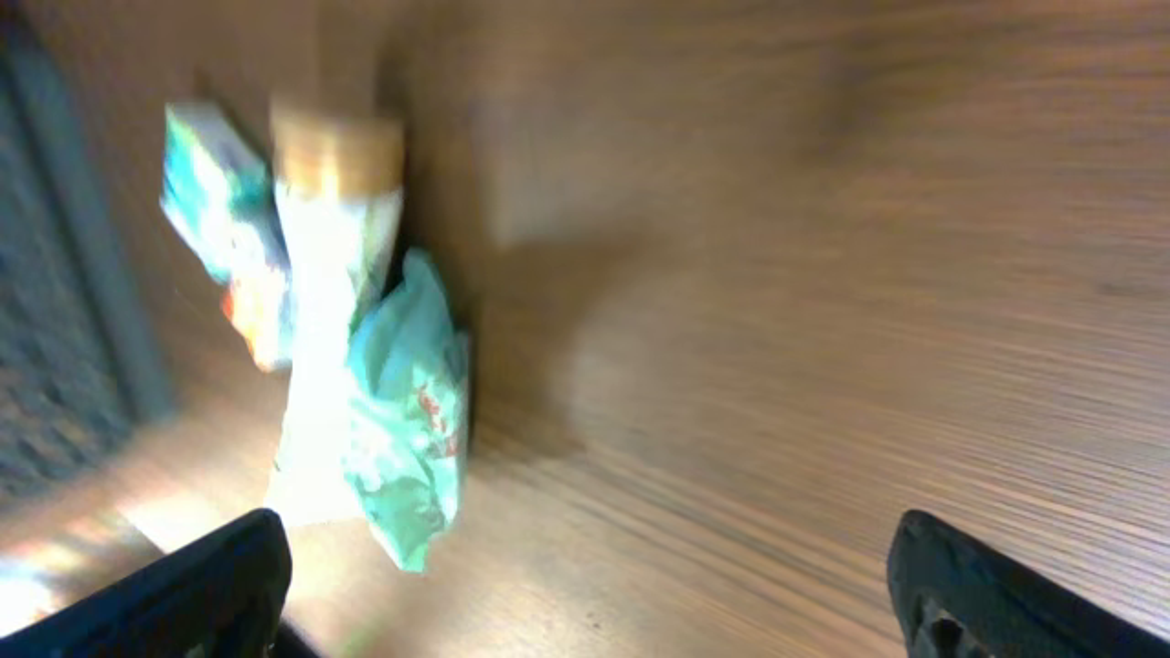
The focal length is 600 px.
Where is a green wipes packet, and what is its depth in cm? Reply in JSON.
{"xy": [404, 463], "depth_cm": 24.4}
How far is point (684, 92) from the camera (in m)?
0.169
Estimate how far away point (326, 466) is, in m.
0.270
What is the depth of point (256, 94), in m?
0.295
